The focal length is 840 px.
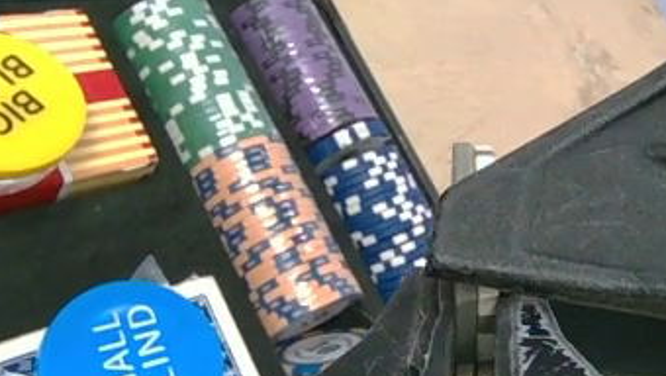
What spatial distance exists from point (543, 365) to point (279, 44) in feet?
0.92

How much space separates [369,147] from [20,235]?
0.430 feet

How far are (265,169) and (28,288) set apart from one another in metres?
0.08

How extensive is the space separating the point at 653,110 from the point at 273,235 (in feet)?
0.64

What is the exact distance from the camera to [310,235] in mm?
309

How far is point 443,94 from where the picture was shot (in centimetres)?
49.4

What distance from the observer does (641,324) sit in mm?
153

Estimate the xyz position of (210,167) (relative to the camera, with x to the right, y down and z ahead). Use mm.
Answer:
(-41, -8, 314)

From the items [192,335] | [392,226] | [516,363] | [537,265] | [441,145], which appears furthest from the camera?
[441,145]

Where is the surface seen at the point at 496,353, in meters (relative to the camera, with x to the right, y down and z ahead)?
(0.020, 0.020, 0.099)

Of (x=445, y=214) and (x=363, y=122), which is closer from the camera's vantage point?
(x=445, y=214)

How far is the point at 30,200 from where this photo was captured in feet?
0.93

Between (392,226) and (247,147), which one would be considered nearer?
(247,147)

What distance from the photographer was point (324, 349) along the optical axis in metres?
0.30

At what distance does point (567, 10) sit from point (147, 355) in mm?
463

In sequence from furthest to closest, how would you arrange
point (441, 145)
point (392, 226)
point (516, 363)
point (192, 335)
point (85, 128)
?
point (441, 145) → point (392, 226) → point (85, 128) → point (192, 335) → point (516, 363)

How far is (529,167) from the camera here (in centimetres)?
12.2

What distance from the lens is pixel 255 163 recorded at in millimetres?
313

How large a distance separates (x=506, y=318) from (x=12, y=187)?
0.647ft

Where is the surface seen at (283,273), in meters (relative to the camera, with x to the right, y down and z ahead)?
(-0.015, 0.029, 0.302)

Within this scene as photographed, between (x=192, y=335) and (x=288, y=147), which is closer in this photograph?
(x=192, y=335)

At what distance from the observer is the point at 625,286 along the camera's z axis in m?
0.11

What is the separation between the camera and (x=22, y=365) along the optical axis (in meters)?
0.25
